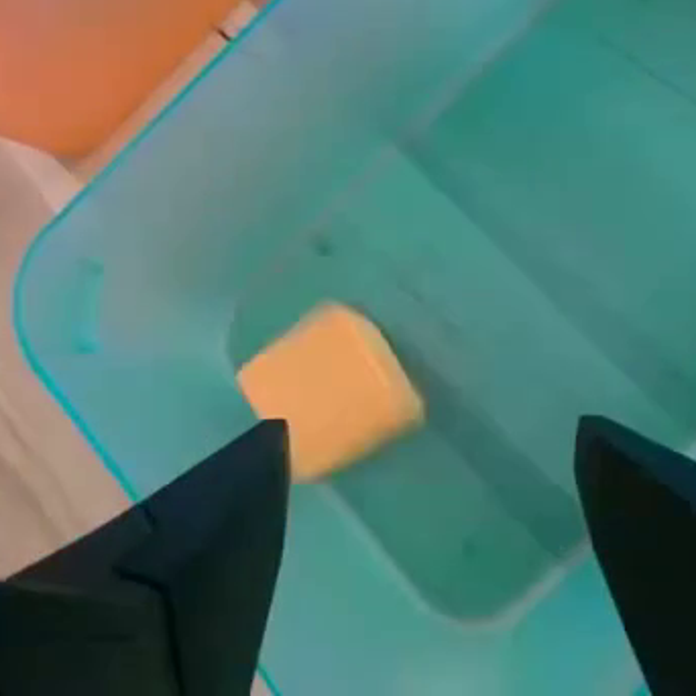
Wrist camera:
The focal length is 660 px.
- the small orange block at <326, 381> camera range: 14.9 cm.
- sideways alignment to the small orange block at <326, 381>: Left 2.2 cm.
